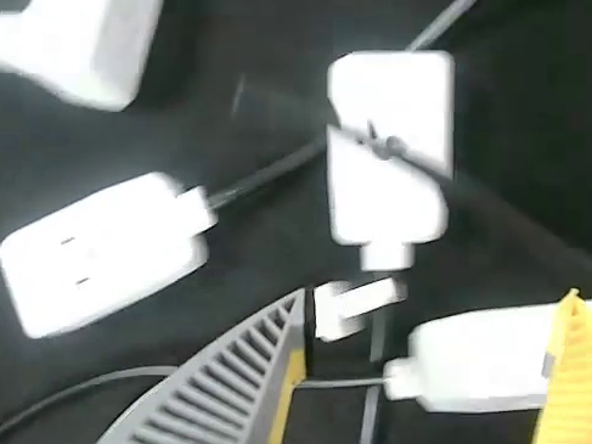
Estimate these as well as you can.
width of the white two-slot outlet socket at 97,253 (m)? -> 0.031
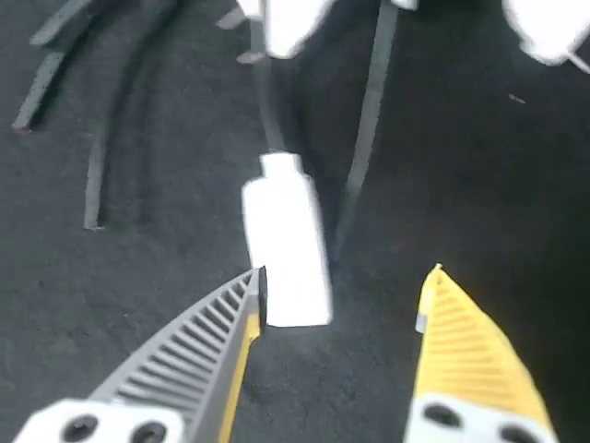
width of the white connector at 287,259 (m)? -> 0.024
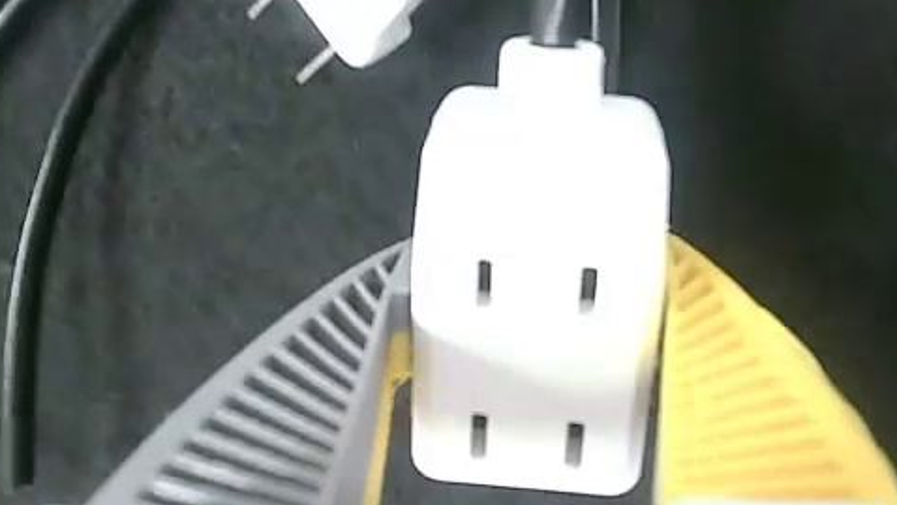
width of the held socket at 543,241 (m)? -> 0.031
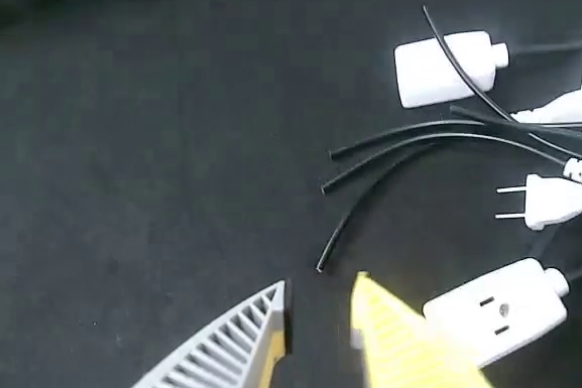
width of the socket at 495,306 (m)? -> 0.028
